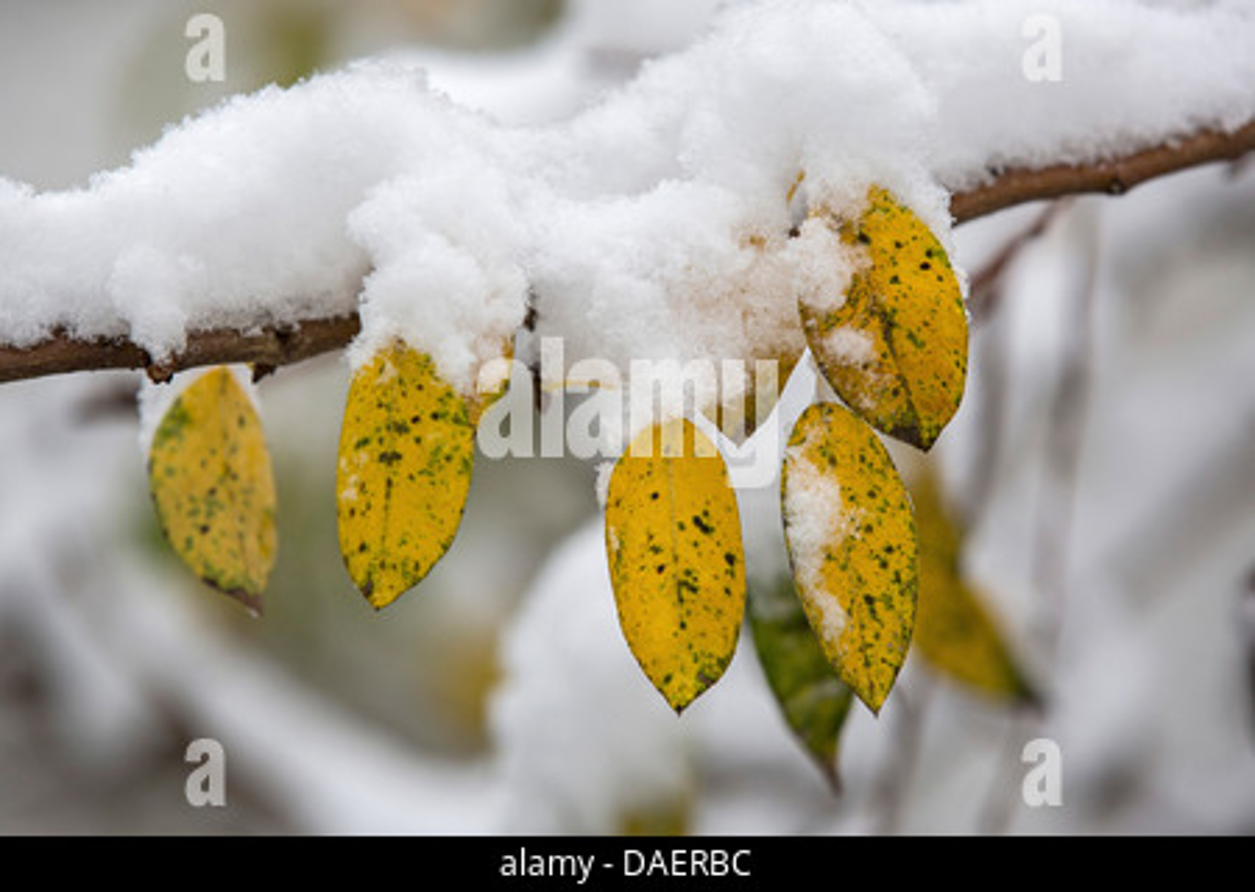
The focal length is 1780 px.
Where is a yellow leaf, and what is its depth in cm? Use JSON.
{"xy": [852, 547], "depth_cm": 23.0}
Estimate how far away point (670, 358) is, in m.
0.239
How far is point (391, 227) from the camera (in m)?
0.241
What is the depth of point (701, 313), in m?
0.243
